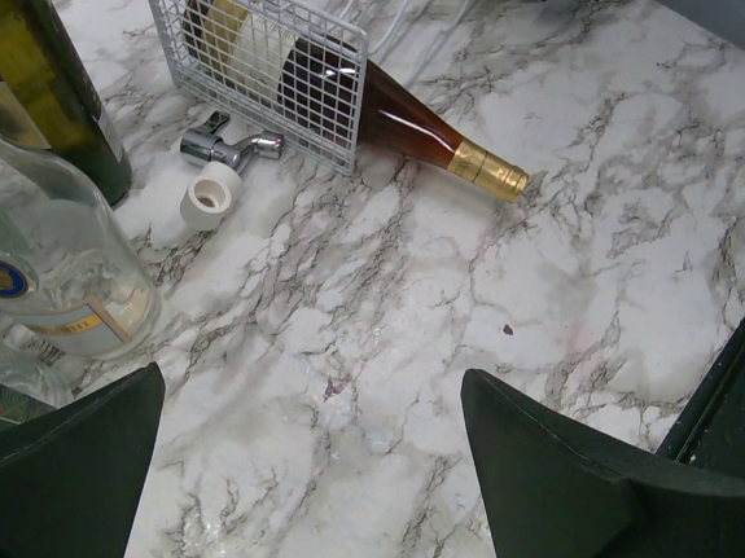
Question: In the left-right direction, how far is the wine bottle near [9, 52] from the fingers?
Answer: left: 18.4cm

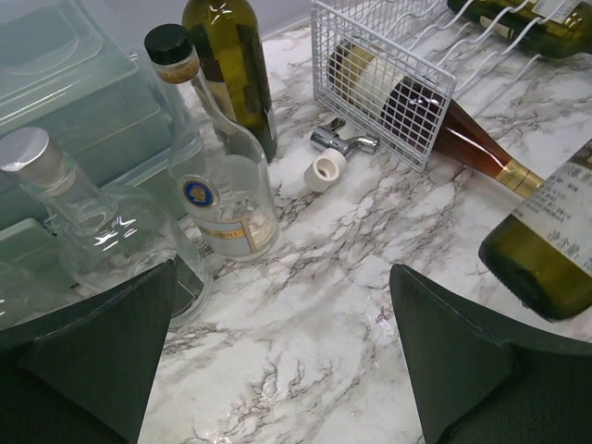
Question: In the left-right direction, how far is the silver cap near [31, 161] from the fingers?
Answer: left: 14.3cm

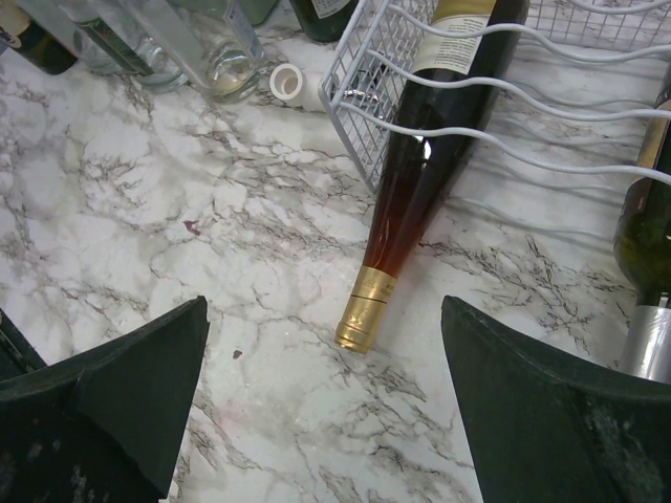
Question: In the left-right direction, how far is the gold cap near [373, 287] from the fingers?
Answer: right: 3.2cm

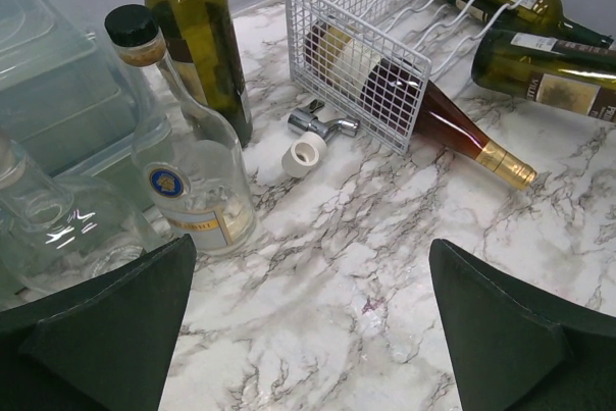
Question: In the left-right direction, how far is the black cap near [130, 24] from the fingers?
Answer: left: 10.9cm

